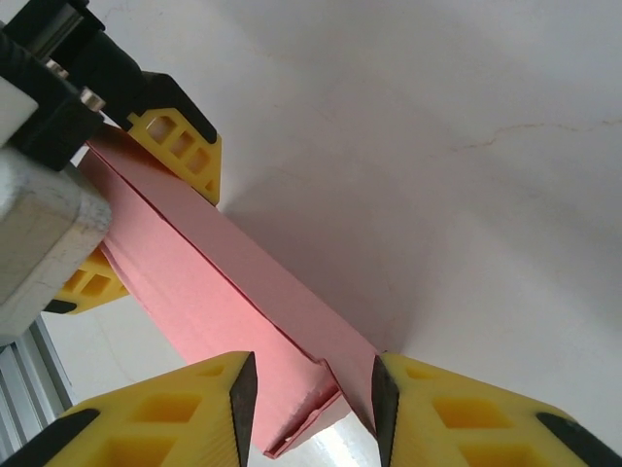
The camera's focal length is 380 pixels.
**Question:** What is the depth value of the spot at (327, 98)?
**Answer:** around 25.5 cm

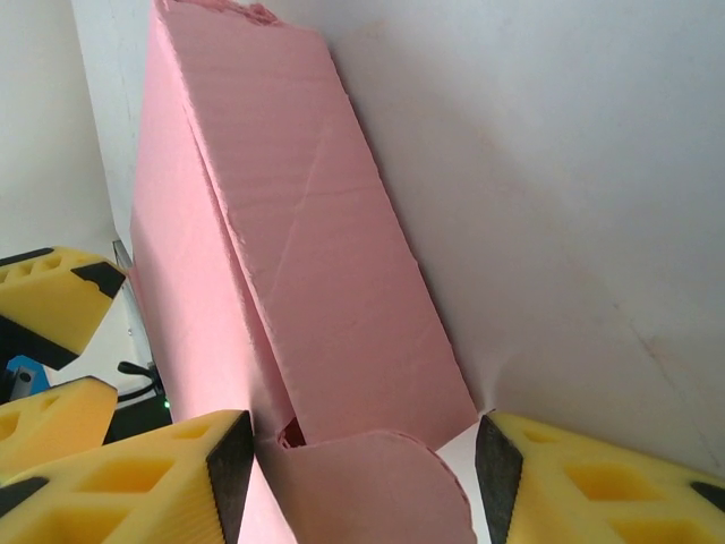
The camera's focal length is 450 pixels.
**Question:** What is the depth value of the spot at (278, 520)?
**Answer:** around 8.9 cm

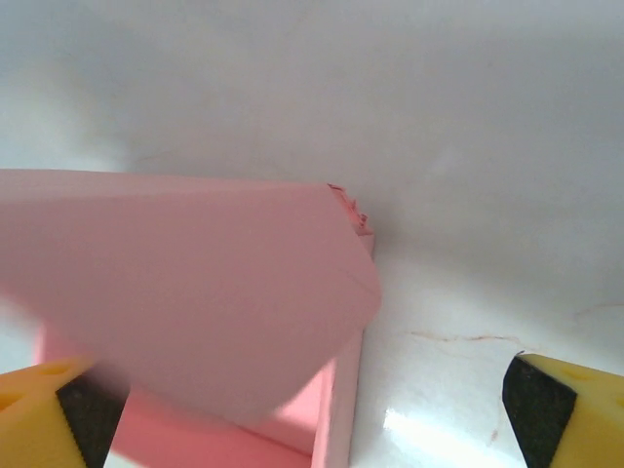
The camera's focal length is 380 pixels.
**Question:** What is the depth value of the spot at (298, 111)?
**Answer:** around 16.9 cm

